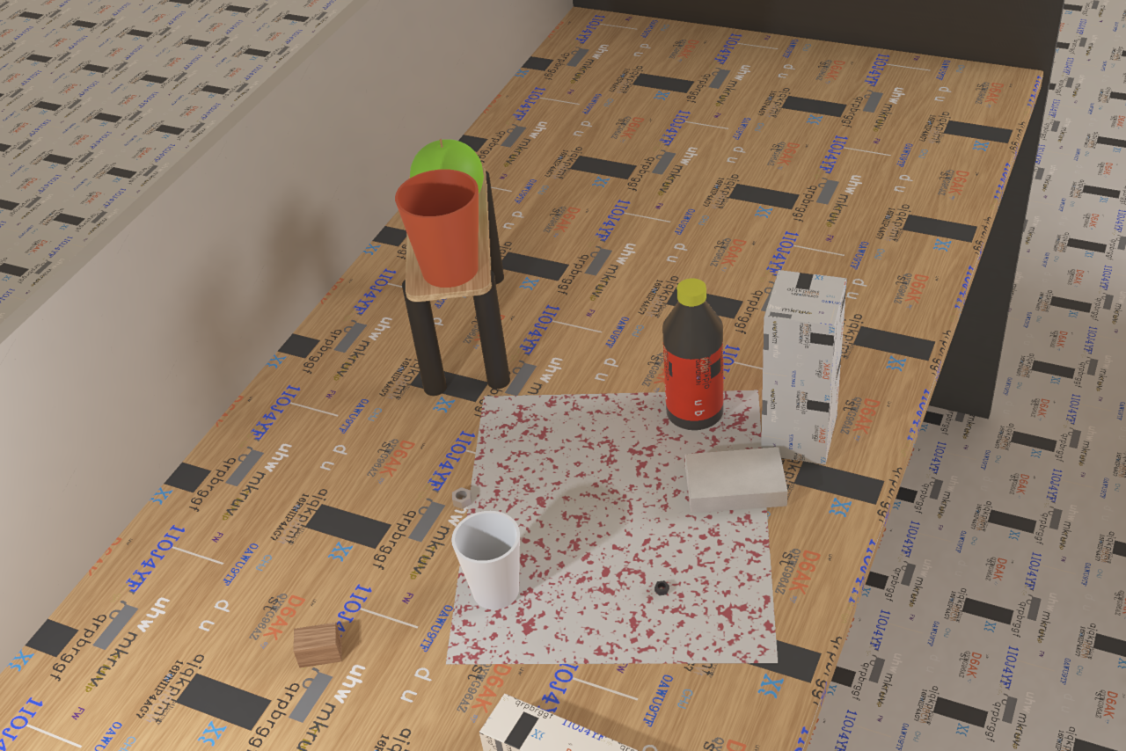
The range from the camera to the cup seen at (444, 235) is 1.4 m.
The distance from the nut seen at (460, 494) to the cup seen at (444, 235) is 0.3 m.
Between the bottle seen at (693, 360) and the surface at (773, 416), the distance is 0.1 m.
The camera sees the bottle seen at (693, 360) at a depth of 1.4 m.
Seen from the camera, the surface at (690, 367) lies at a depth of 1.4 m.
